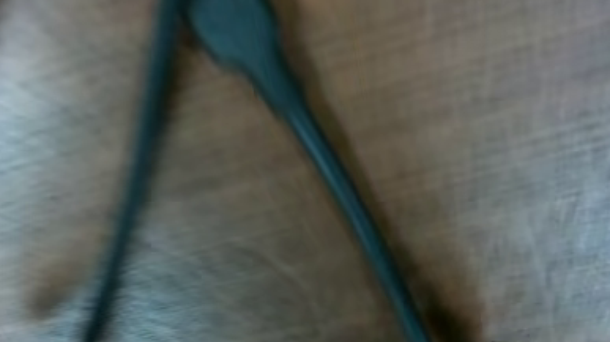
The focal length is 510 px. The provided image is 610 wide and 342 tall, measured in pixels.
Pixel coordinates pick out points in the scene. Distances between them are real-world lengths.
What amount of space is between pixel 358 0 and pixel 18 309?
88 mm

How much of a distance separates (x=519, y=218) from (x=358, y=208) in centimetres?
2.9

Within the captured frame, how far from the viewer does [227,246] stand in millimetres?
95

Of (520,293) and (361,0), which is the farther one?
(520,293)

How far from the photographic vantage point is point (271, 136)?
88 mm

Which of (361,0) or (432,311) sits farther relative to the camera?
(432,311)

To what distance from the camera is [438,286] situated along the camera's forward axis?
10.0cm

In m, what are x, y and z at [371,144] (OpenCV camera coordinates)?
(0.011, -0.005, 0.089)

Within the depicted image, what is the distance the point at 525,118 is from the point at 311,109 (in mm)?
35

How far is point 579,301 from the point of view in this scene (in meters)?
0.10

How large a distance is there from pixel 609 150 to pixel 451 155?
2.6 centimetres

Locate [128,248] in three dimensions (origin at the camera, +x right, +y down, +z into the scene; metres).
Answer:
(-0.034, 0.015, 0.094)

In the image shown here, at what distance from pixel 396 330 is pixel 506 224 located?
0.096 feet

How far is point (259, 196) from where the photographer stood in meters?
0.09

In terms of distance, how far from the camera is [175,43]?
0.08m

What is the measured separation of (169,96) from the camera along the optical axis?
84 millimetres

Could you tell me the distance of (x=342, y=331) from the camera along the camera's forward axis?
0.336 feet

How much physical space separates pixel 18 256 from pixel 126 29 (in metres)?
0.05

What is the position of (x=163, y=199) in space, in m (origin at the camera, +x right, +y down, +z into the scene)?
(-0.026, 0.005, 0.091)

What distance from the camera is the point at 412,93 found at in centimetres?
8.6
